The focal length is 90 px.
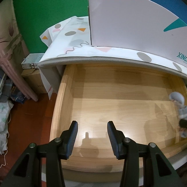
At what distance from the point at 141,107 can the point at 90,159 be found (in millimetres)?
190

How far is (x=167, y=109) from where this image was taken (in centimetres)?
21.3

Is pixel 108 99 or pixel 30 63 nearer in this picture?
pixel 108 99

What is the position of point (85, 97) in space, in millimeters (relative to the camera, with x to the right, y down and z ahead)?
(-21, 10, 240)

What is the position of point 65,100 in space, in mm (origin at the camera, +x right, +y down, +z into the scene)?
(-59, 15, 176)

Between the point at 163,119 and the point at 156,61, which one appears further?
the point at 163,119

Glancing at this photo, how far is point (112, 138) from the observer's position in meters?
0.081

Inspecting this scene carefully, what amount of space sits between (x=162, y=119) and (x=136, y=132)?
105 mm

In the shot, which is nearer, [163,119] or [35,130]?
[163,119]

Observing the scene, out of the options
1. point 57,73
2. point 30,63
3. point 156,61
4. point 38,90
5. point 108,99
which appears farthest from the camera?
point 38,90

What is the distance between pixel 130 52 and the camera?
0.441 ft

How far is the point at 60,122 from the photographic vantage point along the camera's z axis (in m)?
0.147

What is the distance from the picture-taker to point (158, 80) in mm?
271

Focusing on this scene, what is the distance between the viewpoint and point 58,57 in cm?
13.1

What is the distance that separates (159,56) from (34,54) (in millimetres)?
653

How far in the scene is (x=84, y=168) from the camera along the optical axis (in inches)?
3.91

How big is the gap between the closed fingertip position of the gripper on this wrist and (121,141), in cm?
6.7

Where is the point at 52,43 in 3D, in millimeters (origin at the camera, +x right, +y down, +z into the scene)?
(-92, -115, 163)

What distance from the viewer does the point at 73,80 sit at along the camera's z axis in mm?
240

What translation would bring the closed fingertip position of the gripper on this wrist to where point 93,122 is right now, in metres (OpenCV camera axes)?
(0.003, 0.026, 0.079)

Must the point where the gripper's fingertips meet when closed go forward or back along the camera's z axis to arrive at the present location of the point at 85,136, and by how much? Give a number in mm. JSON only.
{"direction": "forward", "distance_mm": 61}

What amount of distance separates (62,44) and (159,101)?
0.313 metres

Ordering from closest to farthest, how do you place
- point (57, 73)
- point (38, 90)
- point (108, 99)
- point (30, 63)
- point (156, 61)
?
point (156, 61) < point (57, 73) < point (108, 99) < point (30, 63) < point (38, 90)

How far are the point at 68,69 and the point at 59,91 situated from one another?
0.063 m

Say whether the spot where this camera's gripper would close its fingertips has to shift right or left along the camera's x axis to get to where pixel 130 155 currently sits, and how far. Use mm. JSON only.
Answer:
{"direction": "right", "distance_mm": 30}

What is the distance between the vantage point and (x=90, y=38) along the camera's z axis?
129mm

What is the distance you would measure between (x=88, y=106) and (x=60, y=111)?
0.090 meters
